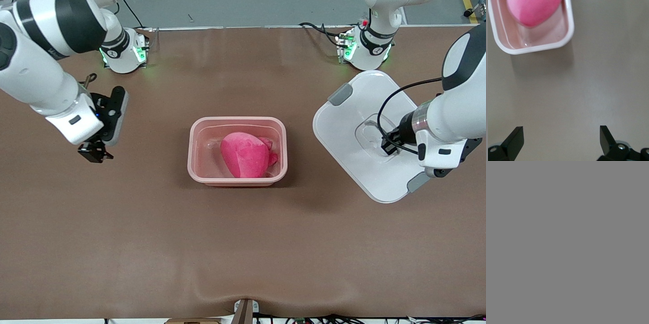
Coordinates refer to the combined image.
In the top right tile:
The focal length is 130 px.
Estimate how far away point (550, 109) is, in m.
0.54
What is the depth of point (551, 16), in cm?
49.8
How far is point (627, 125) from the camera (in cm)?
52.7
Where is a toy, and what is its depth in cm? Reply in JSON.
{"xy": [532, 13], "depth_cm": 38.8}
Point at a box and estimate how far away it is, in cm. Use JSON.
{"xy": [529, 49], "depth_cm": 37.2}
